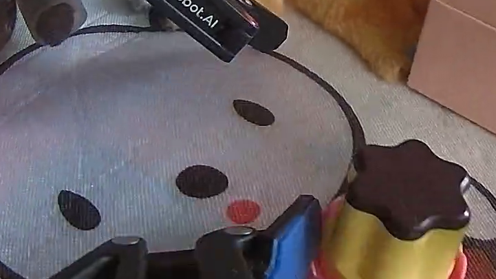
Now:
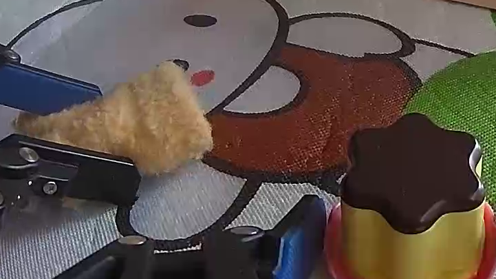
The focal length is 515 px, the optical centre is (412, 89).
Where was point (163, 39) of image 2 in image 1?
[201, 127]
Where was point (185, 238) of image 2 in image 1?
out of view
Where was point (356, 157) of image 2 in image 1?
on the gripper
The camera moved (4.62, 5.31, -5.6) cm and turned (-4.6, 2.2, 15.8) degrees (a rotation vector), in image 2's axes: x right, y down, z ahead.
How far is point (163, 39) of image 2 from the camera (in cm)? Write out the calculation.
Match in image 1: (201, 127)
Lens distortion: too large to triangulate
Depth by eye ≈ 26.4 cm
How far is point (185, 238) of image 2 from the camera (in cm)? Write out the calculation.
Match in image 1: out of view, so can't triangulate
Depth by eye ≈ 16.4 cm
